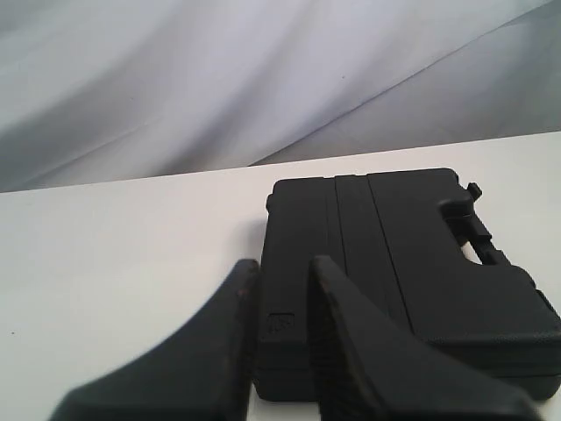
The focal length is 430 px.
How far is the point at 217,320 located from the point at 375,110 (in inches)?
35.77

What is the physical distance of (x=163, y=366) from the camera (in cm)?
6.5

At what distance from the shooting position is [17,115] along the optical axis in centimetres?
89.3

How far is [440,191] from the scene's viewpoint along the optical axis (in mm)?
453

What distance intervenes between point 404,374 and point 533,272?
1.362 ft

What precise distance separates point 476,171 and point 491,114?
43.3 centimetres

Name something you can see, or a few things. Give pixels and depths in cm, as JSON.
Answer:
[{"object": "case", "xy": [403, 253], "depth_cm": 35.8}]

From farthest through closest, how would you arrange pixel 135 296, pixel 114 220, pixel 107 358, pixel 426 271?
1. pixel 114 220
2. pixel 135 296
3. pixel 107 358
4. pixel 426 271

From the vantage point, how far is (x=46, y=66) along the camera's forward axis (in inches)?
33.90

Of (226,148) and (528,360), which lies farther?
(226,148)

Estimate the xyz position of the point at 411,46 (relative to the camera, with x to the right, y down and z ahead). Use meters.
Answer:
(0.270, -0.295, 0.886)

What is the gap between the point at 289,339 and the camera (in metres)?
0.289

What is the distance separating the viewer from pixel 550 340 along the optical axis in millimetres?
271

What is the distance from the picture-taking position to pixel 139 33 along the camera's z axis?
0.843 m

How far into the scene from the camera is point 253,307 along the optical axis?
0.096 meters

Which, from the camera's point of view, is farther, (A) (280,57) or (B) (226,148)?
(B) (226,148)

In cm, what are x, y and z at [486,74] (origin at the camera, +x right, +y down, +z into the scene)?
(43.9, -24.7, 92.1)

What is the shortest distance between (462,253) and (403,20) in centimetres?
65.0
